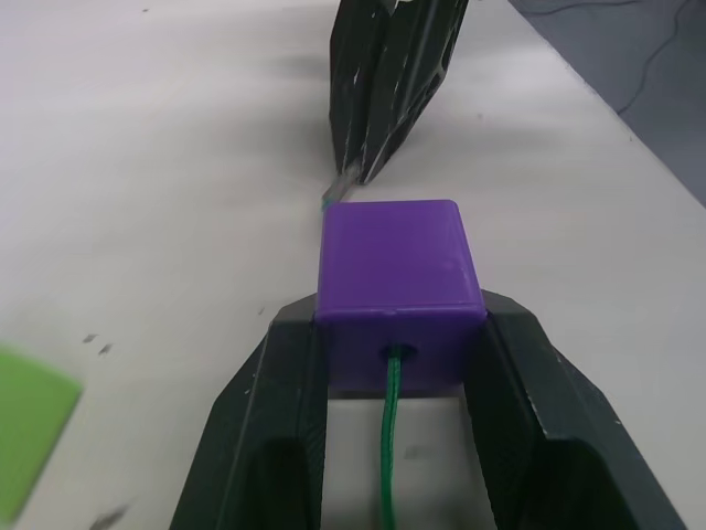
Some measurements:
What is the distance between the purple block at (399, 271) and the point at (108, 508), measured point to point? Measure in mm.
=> 73 mm
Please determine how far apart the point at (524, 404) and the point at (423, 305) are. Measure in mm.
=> 22 mm
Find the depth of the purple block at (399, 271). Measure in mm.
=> 80 mm
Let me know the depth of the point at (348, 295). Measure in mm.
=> 77 mm
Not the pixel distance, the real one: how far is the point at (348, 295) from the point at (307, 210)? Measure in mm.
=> 61 mm
